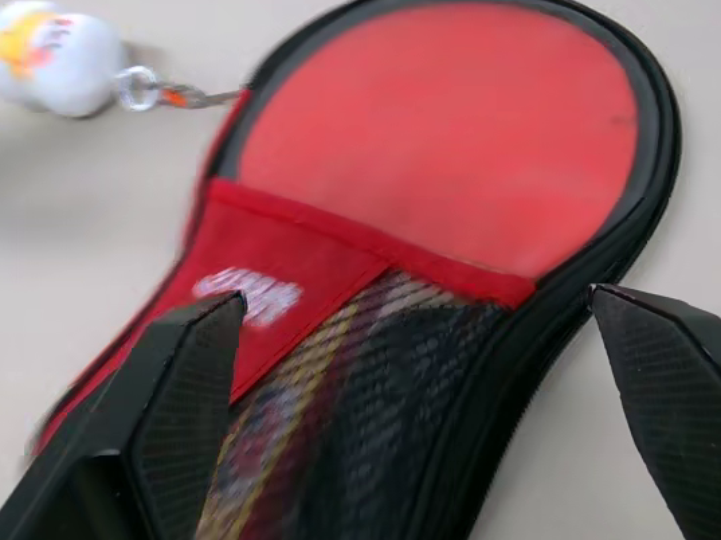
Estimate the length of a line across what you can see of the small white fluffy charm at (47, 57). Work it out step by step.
Physical span ≈ 4.8 cm
Edge pixels: (31, 106), (63, 12)
Apparent span = sqrt((63 - 31)^2 + (106 - 12)^2) = 99 px
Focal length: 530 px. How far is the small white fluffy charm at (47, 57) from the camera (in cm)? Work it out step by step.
Depth = focal length * physical span / apparent span = 530 * 4.8 / 99 = 25.7 cm
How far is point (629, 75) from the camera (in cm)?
19.9
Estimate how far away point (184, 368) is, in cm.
7.2
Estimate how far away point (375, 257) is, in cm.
17.2
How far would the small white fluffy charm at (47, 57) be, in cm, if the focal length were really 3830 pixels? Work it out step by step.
Depth = focal length * physical span / apparent span = 3830 * 4.8 / 99 = 185.7 cm
